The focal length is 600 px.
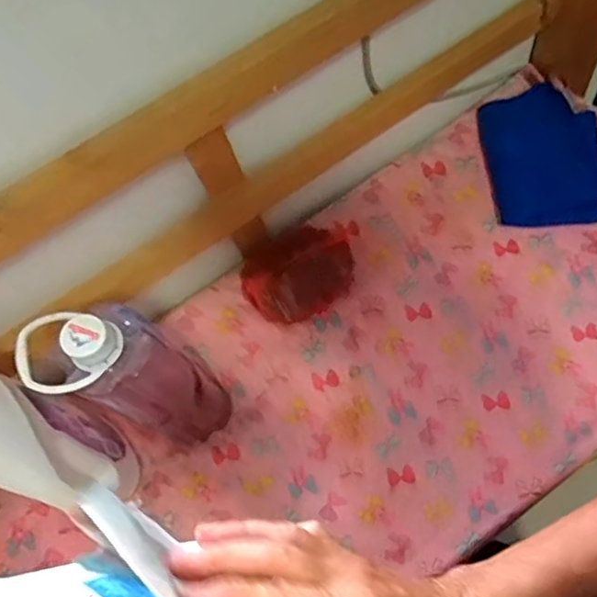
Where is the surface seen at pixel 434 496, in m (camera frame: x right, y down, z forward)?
(0.165, 0.241, 0.692)

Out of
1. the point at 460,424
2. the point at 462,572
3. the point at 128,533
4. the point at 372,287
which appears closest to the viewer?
the point at 128,533

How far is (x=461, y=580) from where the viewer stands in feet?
1.03

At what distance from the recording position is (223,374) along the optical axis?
80.1cm

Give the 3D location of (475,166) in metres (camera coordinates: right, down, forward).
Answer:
(0.253, -0.185, 0.858)

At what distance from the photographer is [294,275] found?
77.4cm

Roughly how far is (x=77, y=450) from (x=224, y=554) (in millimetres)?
420

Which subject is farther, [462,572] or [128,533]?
[462,572]

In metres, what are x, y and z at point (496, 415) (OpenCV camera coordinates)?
(0.249, 0.146, 0.717)

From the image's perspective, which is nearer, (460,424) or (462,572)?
(462,572)

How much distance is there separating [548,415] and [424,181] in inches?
14.34

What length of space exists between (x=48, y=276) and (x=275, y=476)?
414 mm

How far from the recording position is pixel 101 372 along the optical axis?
0.55 metres

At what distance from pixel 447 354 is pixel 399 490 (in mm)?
187

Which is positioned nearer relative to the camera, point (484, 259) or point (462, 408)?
point (462, 408)

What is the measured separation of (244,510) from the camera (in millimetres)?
703

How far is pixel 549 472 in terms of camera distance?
0.67 meters

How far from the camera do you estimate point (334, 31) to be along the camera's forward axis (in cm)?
70.7

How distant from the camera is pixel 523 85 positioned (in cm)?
87.3

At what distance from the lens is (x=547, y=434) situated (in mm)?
690

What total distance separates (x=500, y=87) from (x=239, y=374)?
0.56m

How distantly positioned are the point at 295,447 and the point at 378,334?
18.4 centimetres

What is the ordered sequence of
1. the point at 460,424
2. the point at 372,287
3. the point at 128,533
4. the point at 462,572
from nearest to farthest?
the point at 128,533 → the point at 462,572 → the point at 460,424 → the point at 372,287
